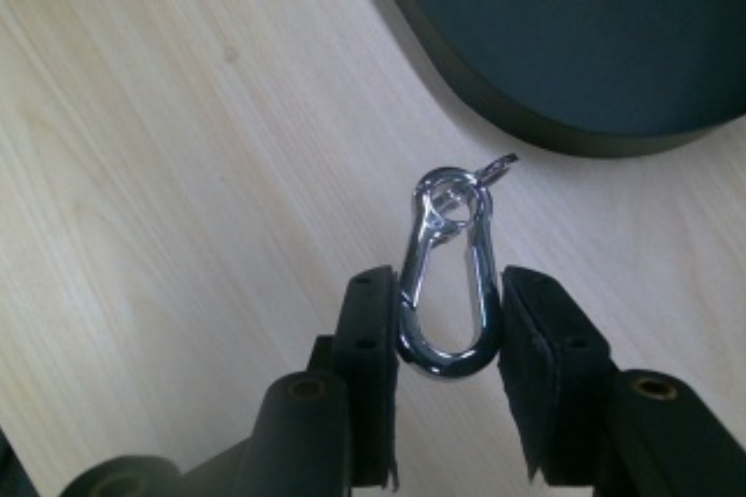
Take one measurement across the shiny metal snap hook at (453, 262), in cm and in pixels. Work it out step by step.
Actual size: about 4.7 cm
Endpoints: (445, 377), (461, 169)
Apparent size = sqrt((461 - 445)^2 + (377 - 169)^2) = 209 px
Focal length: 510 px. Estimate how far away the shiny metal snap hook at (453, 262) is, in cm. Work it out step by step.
Distance from the camera = focal length * actual size / apparent size = 510 * 4.7 / 209 = 11.5 cm
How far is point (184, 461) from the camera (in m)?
0.189
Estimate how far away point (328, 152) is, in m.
0.190
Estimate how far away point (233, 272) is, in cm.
18.9
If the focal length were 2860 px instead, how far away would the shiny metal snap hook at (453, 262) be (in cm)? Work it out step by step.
Distance from the camera = focal length * actual size / apparent size = 2860 * 4.7 / 209 = 64.3 cm
